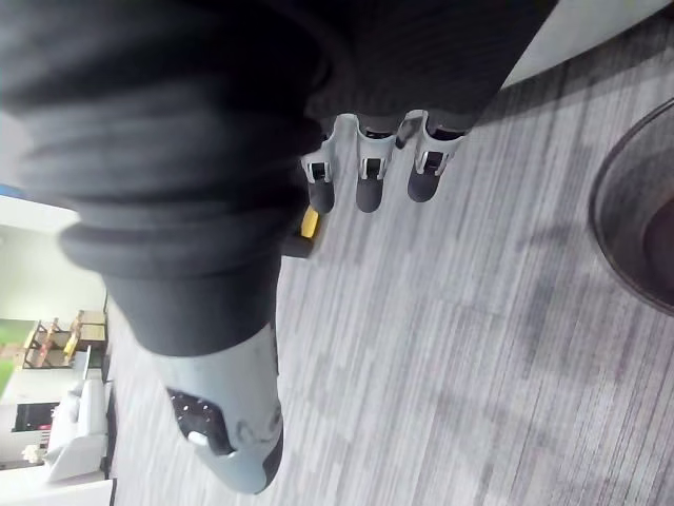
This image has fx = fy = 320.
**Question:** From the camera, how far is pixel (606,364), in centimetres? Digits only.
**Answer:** 49.3

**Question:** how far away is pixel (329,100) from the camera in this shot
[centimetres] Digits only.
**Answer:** 7.2

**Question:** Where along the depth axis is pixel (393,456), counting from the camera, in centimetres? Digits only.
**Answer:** 78.0

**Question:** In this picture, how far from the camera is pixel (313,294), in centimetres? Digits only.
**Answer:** 119.2

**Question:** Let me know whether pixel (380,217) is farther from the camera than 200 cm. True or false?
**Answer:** false

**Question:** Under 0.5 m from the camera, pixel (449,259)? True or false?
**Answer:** false

